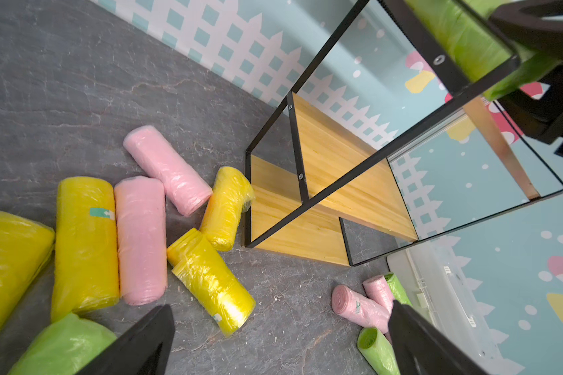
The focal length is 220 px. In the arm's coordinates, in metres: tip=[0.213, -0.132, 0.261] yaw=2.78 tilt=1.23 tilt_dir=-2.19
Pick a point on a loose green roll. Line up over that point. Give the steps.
Loose green roll: at (59, 353)
Spot straight below the gripper: (149, 360)
Offset right in the picture ≈ -0.079 m
Offset up in the picture ≈ 0.000 m
Picture right, in the arm's axes = (cos(yaw), sin(yaw)) = (cos(2.78), sin(2.78)) = (-0.935, 0.354)
Picture up, in the arm's axes = (-sin(yaw), cos(yaw)) = (-0.354, -0.935)
Move = offset right × picture right + offset up × picture up = -0.079 × (-0.935, 0.354) + 0.000 × (-0.354, -0.935) = (0.074, -0.028) m
Goal = tip + move = (0.213, -0.132) + (0.074, -0.028) = (0.287, -0.160) m
Length of the move = √(0.074² + (-0.028)²) = 0.079 m
Lined up before the move (within 0.02 m)? 0.079 ≥ 0.02, so no
